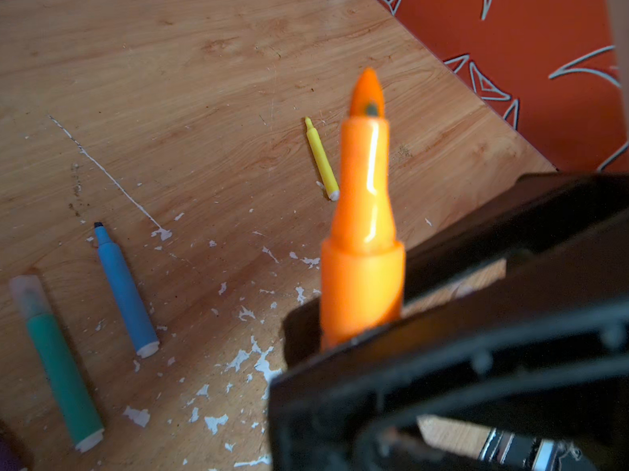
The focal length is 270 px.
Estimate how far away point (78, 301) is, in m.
0.223
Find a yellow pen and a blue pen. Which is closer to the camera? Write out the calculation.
Yellow pen: at (326, 173), depth ≈ 32.9 cm
Blue pen: at (139, 326), depth ≈ 21.7 cm
Compare the depths: 21.7 < 32.9
Closer: blue pen
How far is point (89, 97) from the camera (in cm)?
30.0
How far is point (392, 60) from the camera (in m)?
0.487
